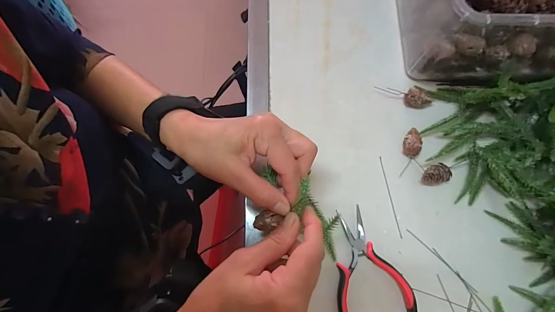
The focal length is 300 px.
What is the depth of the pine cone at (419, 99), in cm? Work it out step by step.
Edge pixels: (403, 100), (432, 100)
Physical size: about 3.8 cm
Size in pixels = 432 - 403 = 29 px
Depth = focal length * physical size / size in pixels = 300 * 3.8 / 29 = 39.3 cm
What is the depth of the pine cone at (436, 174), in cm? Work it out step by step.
Edge pixels: (421, 179), (450, 169)
Physical size: about 3.8 cm
Size in pixels = sqrt((450 - 421)^2 + (179 - 169)^2) = 31 px
Depth = focal length * physical size / size in pixels = 300 * 3.8 / 31 = 36.8 cm
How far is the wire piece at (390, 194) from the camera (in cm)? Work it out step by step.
Edge pixels: (379, 156), (401, 238)
Physical size: about 10.4 cm
Size in pixels = sqrt((401 - 379)^2 + (238 - 156)^2) = 85 px
Depth = focal length * physical size / size in pixels = 300 * 10.4 / 85 = 36.7 cm
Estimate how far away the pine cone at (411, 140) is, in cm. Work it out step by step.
Edge pixels: (412, 127), (412, 158)
Physical size: about 3.9 cm
Size in pixels = 158 - 127 = 31 px
Depth = focal length * physical size / size in pixels = 300 * 3.9 / 31 = 37.7 cm
